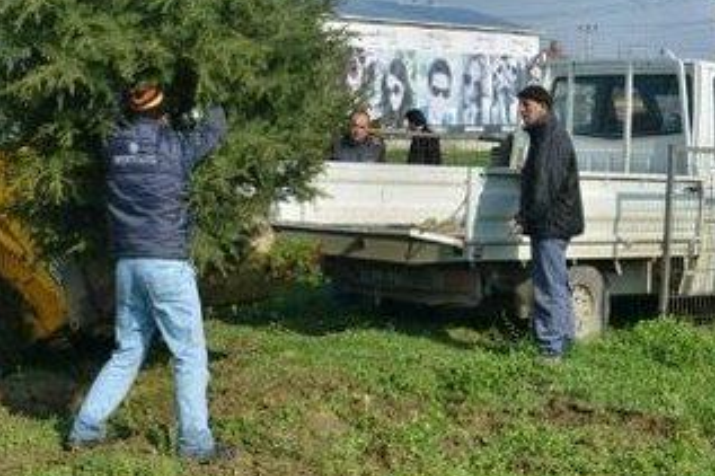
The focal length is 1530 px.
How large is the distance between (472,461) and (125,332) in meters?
1.82

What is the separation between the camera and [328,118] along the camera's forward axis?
8884 millimetres

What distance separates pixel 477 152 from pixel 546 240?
4548mm

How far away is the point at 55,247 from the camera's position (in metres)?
8.17

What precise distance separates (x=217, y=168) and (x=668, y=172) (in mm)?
4084

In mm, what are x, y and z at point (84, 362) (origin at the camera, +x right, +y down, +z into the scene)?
(-1733, 788, 9669)

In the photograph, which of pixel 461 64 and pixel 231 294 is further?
pixel 461 64

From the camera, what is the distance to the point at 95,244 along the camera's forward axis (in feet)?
26.8

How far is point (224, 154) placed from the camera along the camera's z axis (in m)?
8.19

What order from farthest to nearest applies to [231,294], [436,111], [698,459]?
[436,111] → [231,294] → [698,459]

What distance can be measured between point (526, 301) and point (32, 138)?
4.08 meters

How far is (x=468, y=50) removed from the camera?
44.6 meters

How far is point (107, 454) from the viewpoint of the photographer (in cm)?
723

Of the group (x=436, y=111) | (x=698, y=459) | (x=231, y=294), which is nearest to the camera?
(x=698, y=459)

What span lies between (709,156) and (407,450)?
5.60 m

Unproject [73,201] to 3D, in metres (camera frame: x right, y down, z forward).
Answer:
(-1.50, -0.19, 8.01)

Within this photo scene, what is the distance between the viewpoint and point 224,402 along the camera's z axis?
8.05m

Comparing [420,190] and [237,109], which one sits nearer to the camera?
[237,109]

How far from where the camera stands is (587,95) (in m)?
13.0

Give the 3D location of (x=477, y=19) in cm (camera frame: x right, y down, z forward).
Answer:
(434, -795, 5534)

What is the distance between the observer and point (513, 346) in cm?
1026

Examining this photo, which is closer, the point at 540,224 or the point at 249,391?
the point at 249,391

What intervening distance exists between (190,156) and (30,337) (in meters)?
2.07
